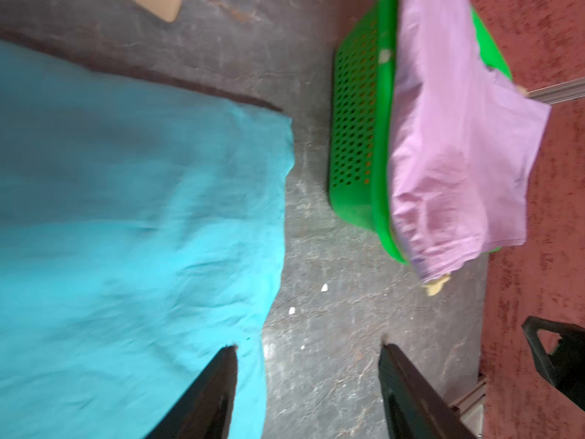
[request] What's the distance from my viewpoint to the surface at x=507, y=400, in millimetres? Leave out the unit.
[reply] 606
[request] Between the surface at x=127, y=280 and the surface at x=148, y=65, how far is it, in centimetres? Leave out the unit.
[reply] 13.7
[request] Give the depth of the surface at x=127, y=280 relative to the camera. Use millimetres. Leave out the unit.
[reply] 156
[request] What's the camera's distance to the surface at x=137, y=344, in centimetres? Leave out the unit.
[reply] 15.8
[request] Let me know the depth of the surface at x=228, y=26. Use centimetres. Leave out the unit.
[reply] 20.8
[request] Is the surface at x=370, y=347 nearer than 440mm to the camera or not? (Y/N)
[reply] Y.
